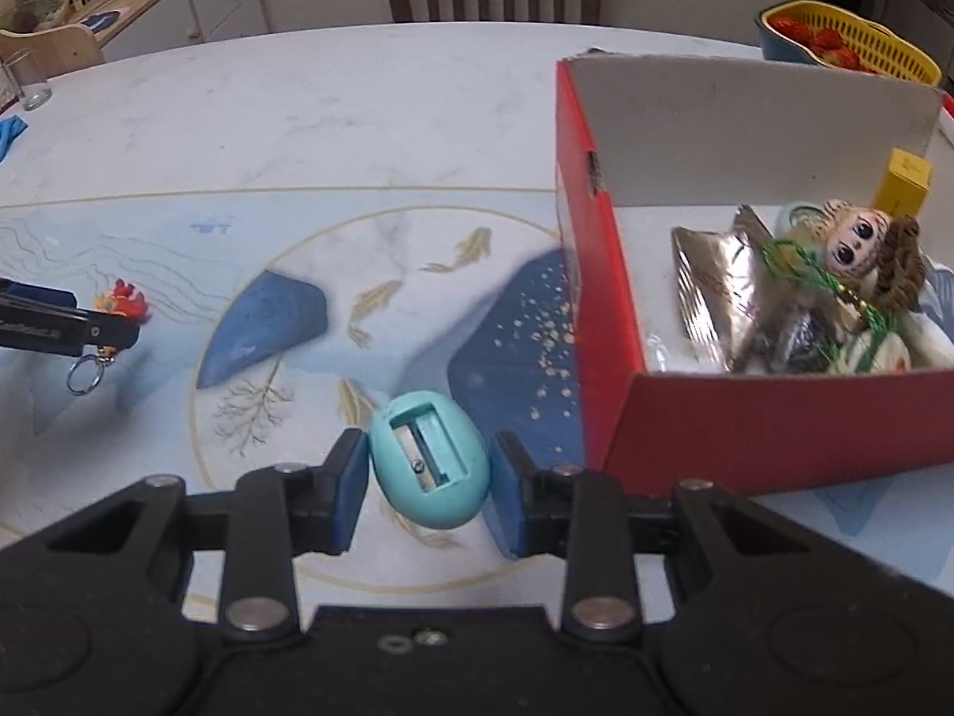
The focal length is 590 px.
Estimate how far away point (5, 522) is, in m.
0.263
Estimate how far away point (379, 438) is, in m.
0.138
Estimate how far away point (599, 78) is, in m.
0.305
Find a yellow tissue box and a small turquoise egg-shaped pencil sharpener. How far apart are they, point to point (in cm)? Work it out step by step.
Yellow tissue box: at (903, 187), depth ≈ 26.9 cm
Small turquoise egg-shaped pencil sharpener: at (429, 458), depth ≈ 13.5 cm
Offset across the image ≈ 30.9 cm
Depth offset = 26.9 - 13.5 = 13.4 cm
Straight-line distance = sqrt(offset across the image^2 + depth offset^2) = sqrt(30.9^2 + 13.4^2) = 33.7 cm
